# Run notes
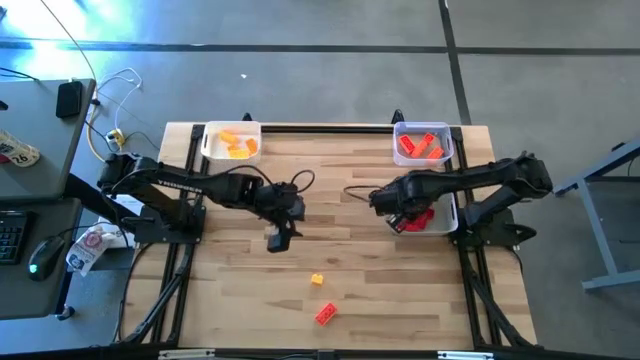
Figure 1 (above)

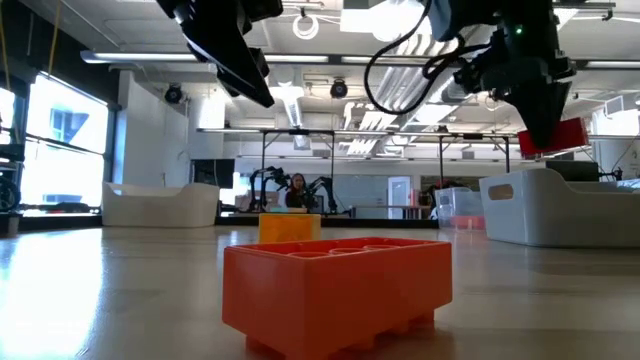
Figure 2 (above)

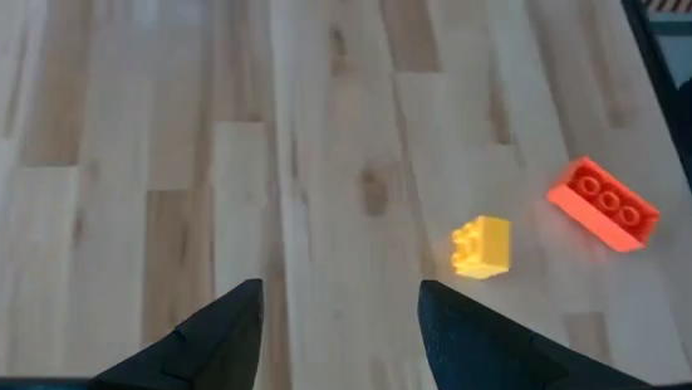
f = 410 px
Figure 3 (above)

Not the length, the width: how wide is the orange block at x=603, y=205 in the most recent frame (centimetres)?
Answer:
Approximately 3.8 centimetres.
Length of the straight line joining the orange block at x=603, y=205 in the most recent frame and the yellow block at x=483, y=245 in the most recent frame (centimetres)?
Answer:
Around 10.1 centimetres.
